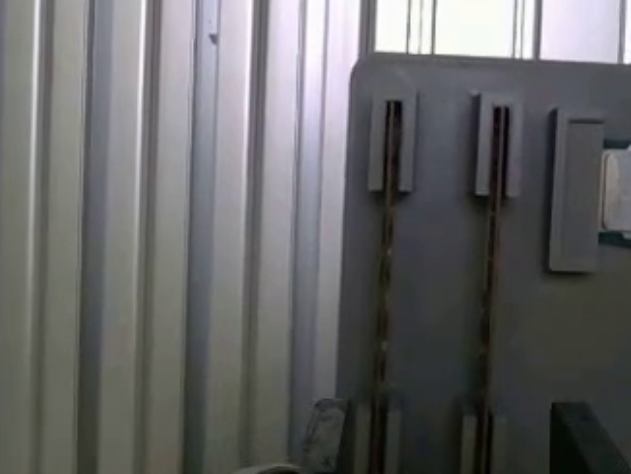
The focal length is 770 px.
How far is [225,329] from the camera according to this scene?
29.1 cm

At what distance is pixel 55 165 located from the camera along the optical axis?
0.960 ft

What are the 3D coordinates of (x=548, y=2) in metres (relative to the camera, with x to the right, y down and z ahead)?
(0.085, -0.086, 0.268)

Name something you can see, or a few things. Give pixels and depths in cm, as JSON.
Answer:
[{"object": "ribbed worktop", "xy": [66, 198], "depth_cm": 29.3}, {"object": "grey fixture", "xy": [630, 353], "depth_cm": 27.0}]

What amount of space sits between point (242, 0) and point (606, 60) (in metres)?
0.135

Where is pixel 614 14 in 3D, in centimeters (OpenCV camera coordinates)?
(10.9, -8.1, 26.5)

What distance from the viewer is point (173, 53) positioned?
28.4 centimetres

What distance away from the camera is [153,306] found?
0.293 m

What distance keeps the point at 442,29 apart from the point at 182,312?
0.463ft

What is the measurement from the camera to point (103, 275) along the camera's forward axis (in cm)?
29.4

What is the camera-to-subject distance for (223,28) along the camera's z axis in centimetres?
28.2

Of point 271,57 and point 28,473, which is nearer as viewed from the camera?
point 271,57

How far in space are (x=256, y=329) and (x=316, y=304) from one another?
0.024m

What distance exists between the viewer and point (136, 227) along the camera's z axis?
29.1 cm

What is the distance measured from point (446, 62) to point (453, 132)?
0.025m

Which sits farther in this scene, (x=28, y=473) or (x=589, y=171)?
(x=28, y=473)

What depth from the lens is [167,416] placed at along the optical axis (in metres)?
0.296

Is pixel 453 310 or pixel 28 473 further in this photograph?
pixel 28 473
